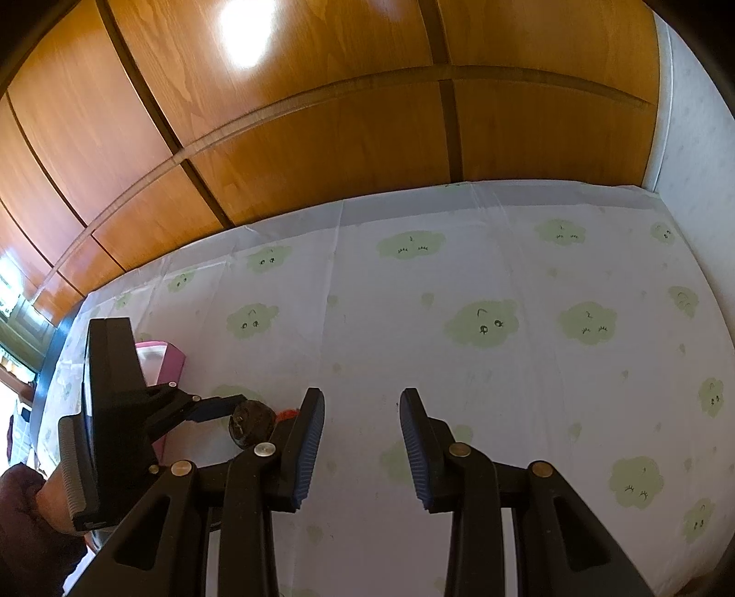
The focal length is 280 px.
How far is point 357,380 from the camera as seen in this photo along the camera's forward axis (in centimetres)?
22.7

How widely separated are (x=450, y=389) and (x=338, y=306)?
13.2 centimetres

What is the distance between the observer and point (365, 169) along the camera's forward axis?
0.353 metres

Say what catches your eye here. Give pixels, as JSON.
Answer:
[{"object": "red tomato", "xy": [287, 414]}]

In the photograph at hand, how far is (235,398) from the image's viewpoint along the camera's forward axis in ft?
0.725

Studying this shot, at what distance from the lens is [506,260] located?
25.4 cm

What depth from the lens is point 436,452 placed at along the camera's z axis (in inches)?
3.11

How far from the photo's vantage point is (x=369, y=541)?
0.154 m

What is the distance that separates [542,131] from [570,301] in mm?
251

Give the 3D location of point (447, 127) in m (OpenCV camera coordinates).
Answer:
(0.109, -0.248, 0.289)

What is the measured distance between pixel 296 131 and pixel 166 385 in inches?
13.19

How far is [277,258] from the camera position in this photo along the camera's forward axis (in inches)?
13.32

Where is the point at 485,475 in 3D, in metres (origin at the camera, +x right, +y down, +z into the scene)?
(0.035, 0.045, 0.066)

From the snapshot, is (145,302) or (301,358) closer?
(301,358)

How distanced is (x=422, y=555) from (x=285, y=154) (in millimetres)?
461

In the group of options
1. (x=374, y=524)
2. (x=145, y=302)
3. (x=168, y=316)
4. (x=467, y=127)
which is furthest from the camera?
(x=145, y=302)

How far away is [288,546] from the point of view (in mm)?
159

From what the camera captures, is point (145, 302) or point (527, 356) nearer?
point (527, 356)
